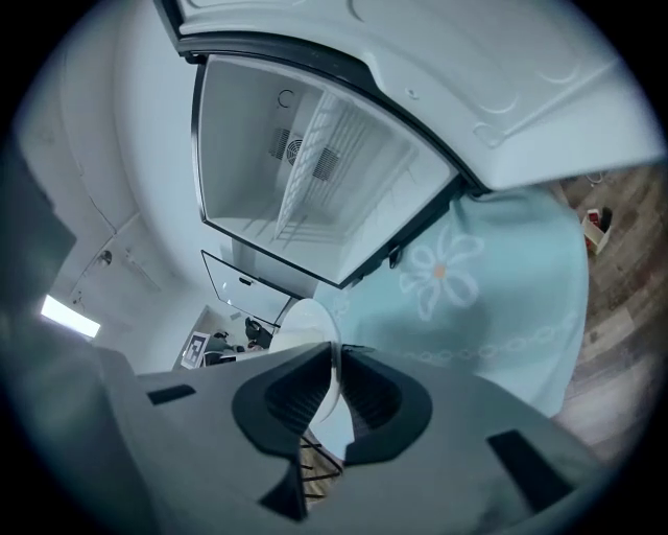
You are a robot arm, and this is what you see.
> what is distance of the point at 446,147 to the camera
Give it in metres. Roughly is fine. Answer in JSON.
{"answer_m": 0.12}
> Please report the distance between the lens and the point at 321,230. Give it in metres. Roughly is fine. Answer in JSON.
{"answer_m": 0.51}
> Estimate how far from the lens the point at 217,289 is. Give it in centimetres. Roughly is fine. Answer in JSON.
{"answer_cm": 168}
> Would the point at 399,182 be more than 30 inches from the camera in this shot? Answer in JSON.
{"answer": false}
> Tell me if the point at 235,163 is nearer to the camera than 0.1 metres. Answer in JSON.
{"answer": false}
